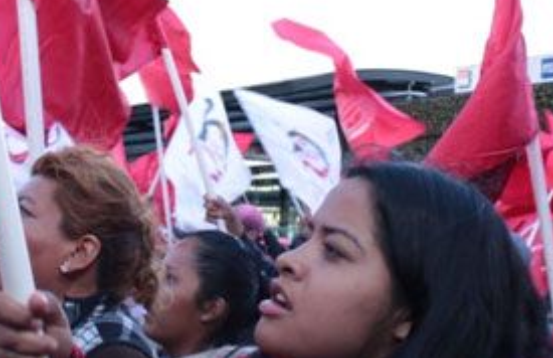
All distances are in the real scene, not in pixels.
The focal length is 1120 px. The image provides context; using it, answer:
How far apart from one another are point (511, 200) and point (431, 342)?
11.8 feet

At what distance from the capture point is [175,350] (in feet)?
11.6

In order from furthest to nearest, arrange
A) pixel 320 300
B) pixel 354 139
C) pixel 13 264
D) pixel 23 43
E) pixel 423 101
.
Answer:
pixel 423 101, pixel 354 139, pixel 23 43, pixel 320 300, pixel 13 264

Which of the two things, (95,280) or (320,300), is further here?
(95,280)

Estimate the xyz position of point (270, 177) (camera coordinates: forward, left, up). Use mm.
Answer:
(22156, 124, 21)

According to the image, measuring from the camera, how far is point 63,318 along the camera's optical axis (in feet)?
4.61

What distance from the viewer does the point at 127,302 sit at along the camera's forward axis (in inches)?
93.8

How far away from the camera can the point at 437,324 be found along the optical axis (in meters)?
1.65

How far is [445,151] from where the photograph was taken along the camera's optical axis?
12.7ft

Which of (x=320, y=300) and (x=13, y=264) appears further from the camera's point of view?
(x=320, y=300)

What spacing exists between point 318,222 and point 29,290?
22.5 inches

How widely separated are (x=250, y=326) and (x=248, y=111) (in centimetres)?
362

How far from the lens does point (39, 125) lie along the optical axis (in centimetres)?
301

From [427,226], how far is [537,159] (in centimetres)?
212

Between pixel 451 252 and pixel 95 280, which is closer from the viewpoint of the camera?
pixel 451 252

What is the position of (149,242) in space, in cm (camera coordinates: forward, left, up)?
(240, 27, -14)

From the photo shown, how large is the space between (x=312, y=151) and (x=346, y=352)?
5290mm

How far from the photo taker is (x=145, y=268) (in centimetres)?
238

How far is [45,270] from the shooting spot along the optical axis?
2.21m

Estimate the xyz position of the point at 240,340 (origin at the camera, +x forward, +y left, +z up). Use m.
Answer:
(3.62, 0.12, -0.52)

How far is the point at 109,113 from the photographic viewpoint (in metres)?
4.03

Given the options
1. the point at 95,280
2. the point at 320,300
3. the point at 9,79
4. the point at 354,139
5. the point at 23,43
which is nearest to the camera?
the point at 320,300

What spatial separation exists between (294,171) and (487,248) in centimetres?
516
